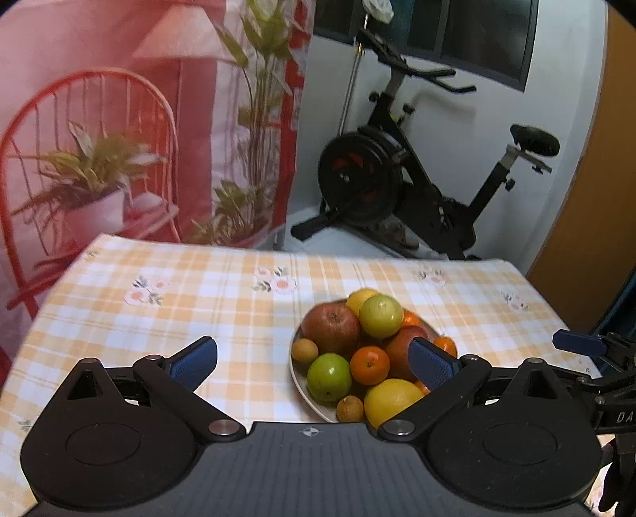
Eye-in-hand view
Relative to the camera, the bowl at (299, 380) sits at a depth of 28.5 cm.
From where the picture was taken, the bench at (167, 318) is about 34.4 cm away.
The direct distance between the bench at (167, 318) and the bowl at (299, 380) works out to 18.7 cm.
